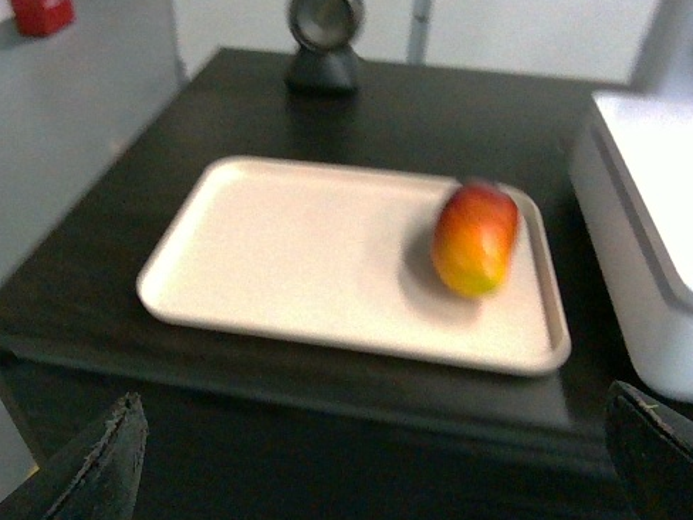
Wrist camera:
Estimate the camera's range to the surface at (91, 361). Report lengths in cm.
roughly 38.0 cm

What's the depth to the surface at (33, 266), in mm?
roughly 436 mm

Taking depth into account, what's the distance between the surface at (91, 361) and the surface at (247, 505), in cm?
roughly 16.0 cm

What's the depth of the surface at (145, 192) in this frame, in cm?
roughly 52.9 cm

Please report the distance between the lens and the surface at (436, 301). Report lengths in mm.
roughly 427 mm

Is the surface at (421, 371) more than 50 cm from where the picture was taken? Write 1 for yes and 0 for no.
0

